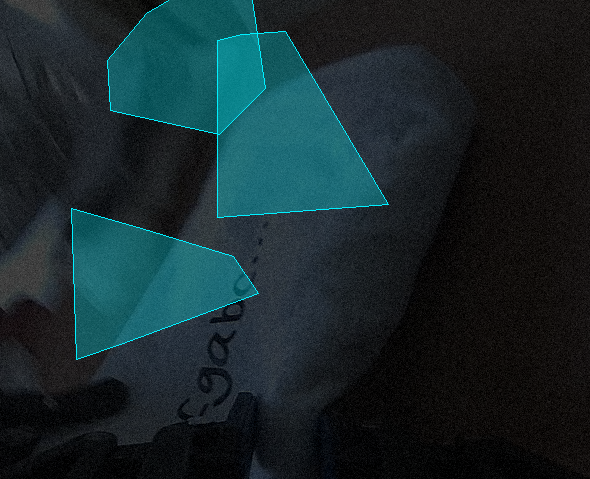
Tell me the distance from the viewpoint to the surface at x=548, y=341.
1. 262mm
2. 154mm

2. 154mm

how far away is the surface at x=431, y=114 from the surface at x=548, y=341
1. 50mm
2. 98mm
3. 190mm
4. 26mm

2. 98mm

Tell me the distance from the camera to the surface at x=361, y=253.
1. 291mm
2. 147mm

2. 147mm

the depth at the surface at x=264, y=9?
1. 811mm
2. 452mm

1. 811mm

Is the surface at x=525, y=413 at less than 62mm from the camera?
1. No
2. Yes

1. No

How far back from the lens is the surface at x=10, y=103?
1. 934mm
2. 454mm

1. 934mm

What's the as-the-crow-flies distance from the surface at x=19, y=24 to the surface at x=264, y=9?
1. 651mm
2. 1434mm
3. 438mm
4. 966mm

1. 651mm

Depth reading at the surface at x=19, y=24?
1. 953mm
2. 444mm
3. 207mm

1. 953mm

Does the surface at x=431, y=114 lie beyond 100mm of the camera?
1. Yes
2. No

1. Yes

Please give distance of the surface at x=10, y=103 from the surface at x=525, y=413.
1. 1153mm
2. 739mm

1. 1153mm

